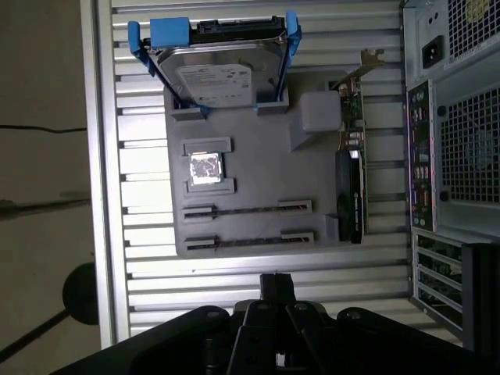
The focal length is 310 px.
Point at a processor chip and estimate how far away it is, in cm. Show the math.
Pixel: (205, 166)
Edges: (204, 153), (207, 184)
Span in pixels = √((207 − 204)² + (184 − 153)²) = 31 px
Real span ≈ 3.4 cm
Distance from the camera = focal length × real span ÷ span in pixels = 310 × 3.4 ÷ 31 = 34.0 cm
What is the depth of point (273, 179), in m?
0.360
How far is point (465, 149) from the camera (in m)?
0.266
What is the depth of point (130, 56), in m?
0.365
